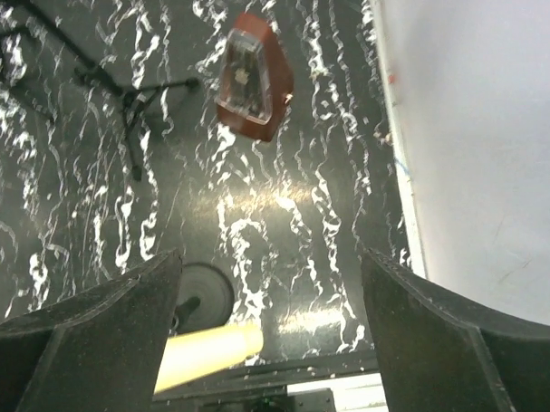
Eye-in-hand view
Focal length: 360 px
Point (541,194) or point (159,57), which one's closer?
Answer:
point (541,194)
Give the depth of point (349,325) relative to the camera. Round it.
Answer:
~53 cm
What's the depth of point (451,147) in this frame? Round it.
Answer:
~45 cm
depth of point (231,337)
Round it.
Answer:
~28 cm
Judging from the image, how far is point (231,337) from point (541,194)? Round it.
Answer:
~30 cm
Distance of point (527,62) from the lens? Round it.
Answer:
~32 cm
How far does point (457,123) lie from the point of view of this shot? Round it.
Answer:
~43 cm
